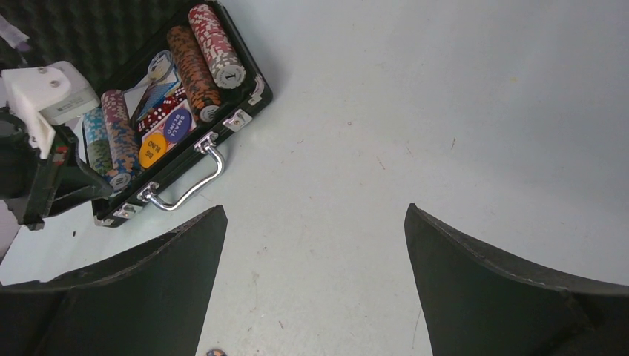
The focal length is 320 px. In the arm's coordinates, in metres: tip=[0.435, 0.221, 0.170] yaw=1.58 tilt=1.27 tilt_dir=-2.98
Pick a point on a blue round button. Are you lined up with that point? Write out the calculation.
Blue round button: pixel (177, 124)
Spot straight below the gripper: (393, 250)
Offset right in the image ≈ -0.256 m
Offset up in the image ≈ 0.169 m
Image right, in the arm's axes = (cos(yaw), sin(yaw)) = (cos(1.58), sin(1.58)) = (-0.009, 1.000)
Image up, in the arm's axes = (-sin(yaw), cos(yaw)) = (-1.000, -0.009)
Move = offset right · image right + offset up · image up = -0.256 · (-0.009, 1.000) + 0.169 · (-1.000, -0.009) = (-0.167, -0.258) m
New position = tip + move = (0.435, 0.221) + (-0.167, -0.258) = (0.268, -0.037) m
Length of the move = √((-0.167)² + (-0.258)²) = 0.307 m
Lined up (within 0.02 m)? 0.307 ≥ 0.02, so no
